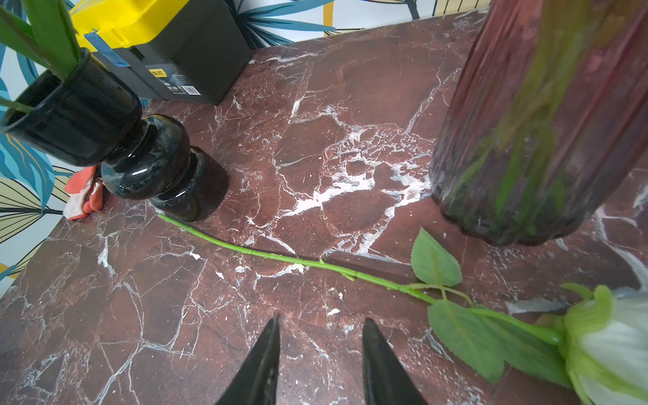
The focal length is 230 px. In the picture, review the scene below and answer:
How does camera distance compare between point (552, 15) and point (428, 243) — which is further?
point (428, 243)

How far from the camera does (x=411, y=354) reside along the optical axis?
0.173 meters

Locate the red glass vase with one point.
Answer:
(537, 140)

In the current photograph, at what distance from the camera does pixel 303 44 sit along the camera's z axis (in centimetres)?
43.0

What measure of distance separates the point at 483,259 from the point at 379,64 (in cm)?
27.3

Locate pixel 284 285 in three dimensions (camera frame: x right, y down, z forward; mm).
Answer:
(-35, 82, 234)

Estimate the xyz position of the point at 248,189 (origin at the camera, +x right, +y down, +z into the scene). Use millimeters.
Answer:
(-96, -12, 313)

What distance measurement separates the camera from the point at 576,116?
3.68 inches

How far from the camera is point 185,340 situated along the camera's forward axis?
0.247 m

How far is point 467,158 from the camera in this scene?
0.140 metres

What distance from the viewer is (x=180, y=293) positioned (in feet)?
0.910

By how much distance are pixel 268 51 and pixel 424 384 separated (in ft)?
1.762

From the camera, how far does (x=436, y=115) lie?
258 millimetres

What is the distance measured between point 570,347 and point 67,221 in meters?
0.724

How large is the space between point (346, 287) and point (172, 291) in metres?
0.221

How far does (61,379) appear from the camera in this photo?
11.23 inches

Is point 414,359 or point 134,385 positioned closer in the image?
point 414,359

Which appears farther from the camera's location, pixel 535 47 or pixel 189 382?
pixel 189 382
